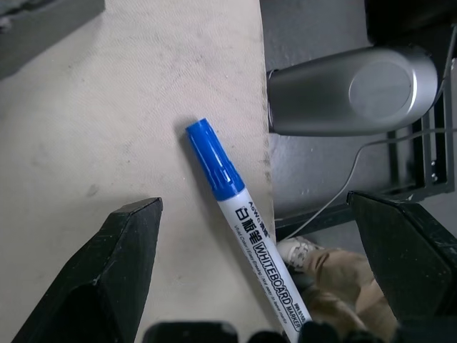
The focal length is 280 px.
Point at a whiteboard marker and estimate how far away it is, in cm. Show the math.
Pixel: (238, 231)
Opposite edges: (236, 237), (263, 223)
Span in the image = sqrt((263 - 236)^2 + (237 - 223)^2) = 30 px
Physical span: about 1.3 cm
Distance = focal length * physical span / span in the image = 280 * 1.3 / 30 = 12.1 cm
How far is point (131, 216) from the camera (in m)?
0.079
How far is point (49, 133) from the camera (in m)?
0.100
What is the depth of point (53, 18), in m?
0.093
